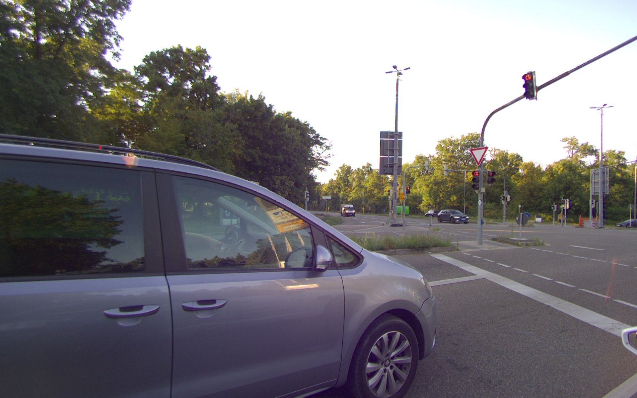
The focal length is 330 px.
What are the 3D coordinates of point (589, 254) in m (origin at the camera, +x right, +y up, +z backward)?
(8.84, -1.67, -10.74)

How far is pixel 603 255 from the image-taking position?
34.3ft

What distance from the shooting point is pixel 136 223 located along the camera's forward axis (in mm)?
1573

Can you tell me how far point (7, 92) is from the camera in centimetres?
1616

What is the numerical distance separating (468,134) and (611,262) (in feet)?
242

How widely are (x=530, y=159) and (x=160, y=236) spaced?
7583 cm

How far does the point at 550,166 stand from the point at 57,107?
78706 millimetres

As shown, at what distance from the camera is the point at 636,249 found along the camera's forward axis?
12.1 metres

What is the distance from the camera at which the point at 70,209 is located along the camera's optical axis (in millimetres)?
1568

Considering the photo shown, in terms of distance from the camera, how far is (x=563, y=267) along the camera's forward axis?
8073 mm

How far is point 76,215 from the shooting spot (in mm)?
1503

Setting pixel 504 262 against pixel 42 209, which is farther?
pixel 504 262

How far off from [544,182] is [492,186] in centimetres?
1163

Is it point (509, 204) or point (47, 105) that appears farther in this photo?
point (509, 204)

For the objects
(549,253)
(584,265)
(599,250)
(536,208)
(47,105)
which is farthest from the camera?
(536,208)

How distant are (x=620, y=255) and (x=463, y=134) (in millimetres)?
73137

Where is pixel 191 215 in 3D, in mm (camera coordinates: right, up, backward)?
(-747, -78, -1889)

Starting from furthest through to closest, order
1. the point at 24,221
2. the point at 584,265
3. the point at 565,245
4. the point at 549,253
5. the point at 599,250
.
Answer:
1. the point at 565,245
2. the point at 599,250
3. the point at 549,253
4. the point at 584,265
5. the point at 24,221

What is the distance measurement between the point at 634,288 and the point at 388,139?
26.8 meters

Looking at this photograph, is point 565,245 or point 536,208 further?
point 536,208

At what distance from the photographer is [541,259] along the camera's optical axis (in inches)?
374

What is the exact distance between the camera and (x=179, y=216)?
1822 millimetres

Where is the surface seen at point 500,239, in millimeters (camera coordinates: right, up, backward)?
(8171, -1695, -14893)
